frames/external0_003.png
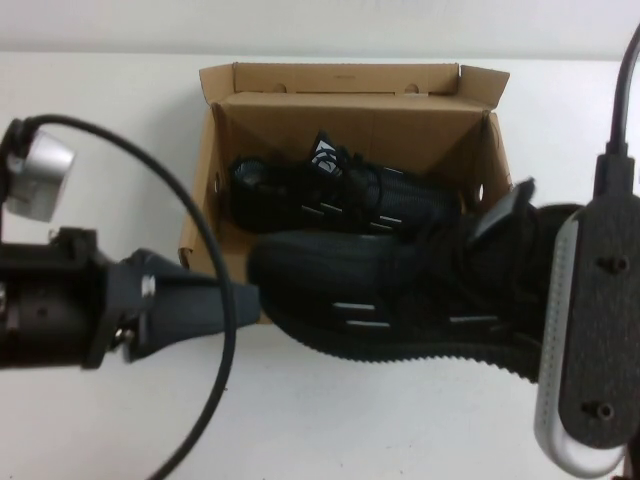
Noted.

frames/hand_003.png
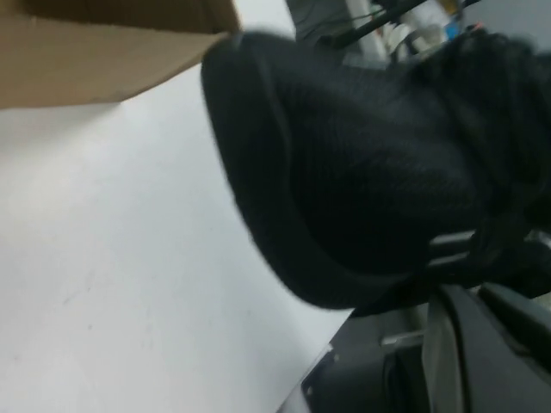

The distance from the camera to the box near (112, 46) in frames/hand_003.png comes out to 29cm.
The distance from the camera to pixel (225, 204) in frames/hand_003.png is 52cm.
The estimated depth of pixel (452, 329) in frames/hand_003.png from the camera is 9cm.
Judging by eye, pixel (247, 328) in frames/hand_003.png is 50cm from the camera.
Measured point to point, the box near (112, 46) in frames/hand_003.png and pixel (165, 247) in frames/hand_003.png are 19cm apart.
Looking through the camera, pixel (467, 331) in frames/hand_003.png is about 9cm away.
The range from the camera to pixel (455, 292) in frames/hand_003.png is 11cm.
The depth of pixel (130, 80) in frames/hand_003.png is 37cm.
